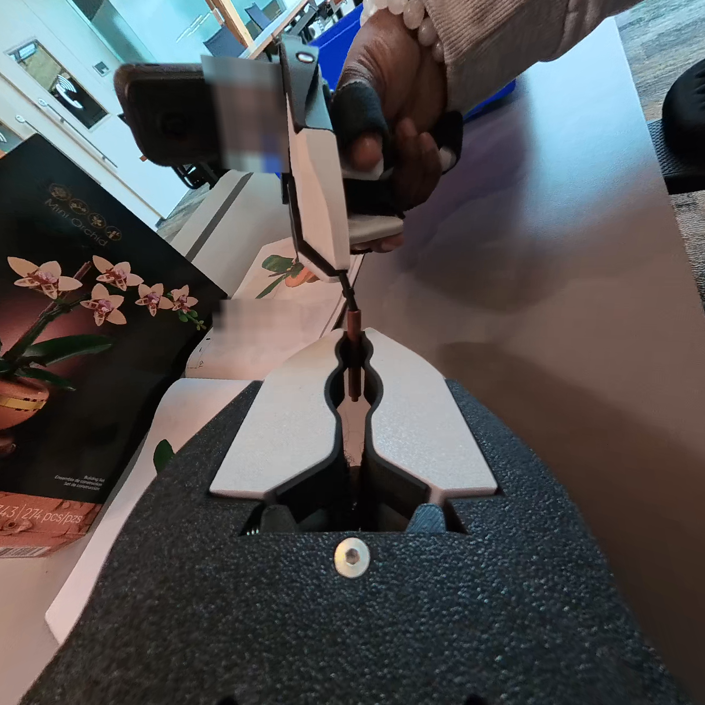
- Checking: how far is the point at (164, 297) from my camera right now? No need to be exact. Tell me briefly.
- In camera coordinates, the point at (164, 297) has a depth of 30 cm.
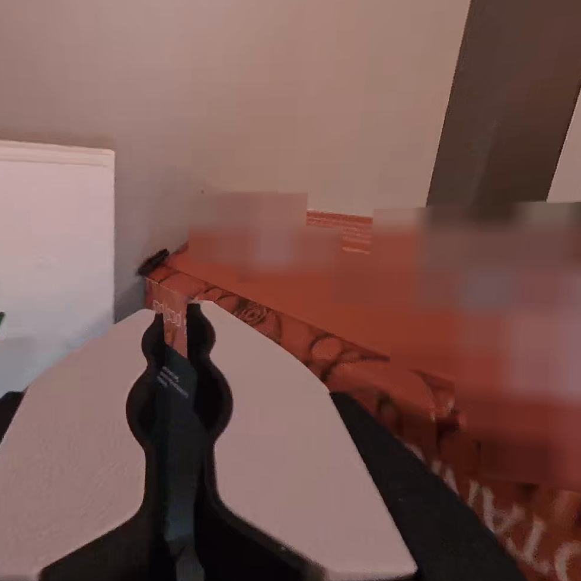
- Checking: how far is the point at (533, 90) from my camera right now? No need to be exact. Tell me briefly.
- In camera coordinates, the point at (533, 90) has a depth of 35 cm.
